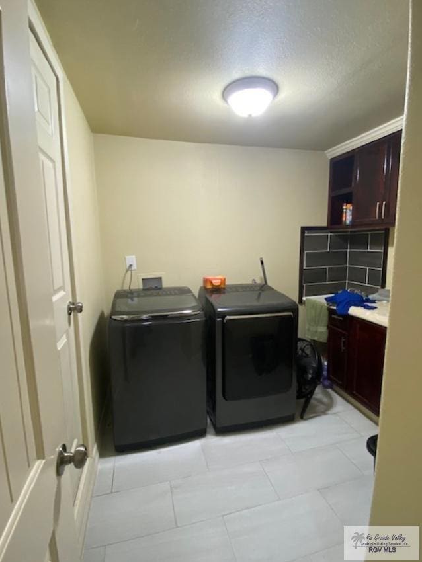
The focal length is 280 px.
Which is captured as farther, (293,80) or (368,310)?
(368,310)

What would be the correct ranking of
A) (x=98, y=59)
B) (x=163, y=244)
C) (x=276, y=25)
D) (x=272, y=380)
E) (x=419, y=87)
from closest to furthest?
(x=419, y=87), (x=276, y=25), (x=98, y=59), (x=272, y=380), (x=163, y=244)

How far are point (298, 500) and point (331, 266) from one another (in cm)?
200

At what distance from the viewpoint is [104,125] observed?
1984 mm

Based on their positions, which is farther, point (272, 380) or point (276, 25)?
point (272, 380)

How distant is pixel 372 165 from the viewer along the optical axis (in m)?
2.18

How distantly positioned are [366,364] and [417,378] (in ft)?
5.81

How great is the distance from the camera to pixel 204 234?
2.45 meters

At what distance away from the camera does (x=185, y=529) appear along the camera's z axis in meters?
1.33

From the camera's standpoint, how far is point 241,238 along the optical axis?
2.54 meters

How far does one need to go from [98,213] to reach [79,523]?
75.8 inches

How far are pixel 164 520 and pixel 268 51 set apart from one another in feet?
7.41

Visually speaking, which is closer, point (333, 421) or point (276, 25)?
point (276, 25)

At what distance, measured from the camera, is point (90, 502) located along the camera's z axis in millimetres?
1465

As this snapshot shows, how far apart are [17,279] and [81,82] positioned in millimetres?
1455

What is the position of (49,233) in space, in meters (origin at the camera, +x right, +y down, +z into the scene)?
(-0.65, -0.19, 1.10)

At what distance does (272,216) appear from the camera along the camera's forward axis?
2.58 meters

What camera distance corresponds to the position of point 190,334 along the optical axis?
1772mm

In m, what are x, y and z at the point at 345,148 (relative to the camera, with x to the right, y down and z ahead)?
(1.17, -1.16, 2.41)

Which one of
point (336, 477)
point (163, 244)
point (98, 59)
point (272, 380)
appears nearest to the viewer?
point (98, 59)

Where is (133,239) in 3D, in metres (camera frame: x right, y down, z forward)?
(-0.64, -0.34, 2.30)

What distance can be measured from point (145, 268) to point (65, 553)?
1.88 metres

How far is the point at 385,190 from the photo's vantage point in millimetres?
2069
